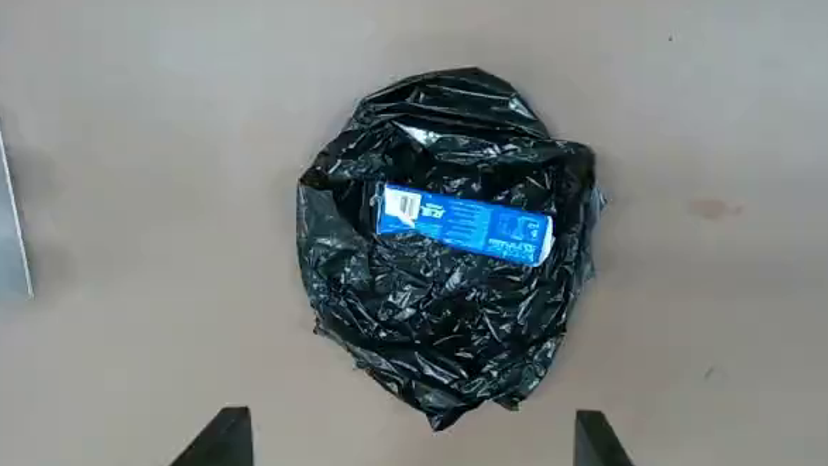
<question>I need the approach-axis distance from the fingertips to the blue pack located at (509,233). Use a full sentence.</question>
<answer>To be level with the blue pack, the gripper must still advance 16.7 inches.</answer>
<question>How much should the claw move across and up or down to aim at the blue pack? Use a full sentence.</question>
<answer>Relative to where the gripper currently aims, the blue pack lies 2.7 inches to the right and 0.2 inches up.</answer>
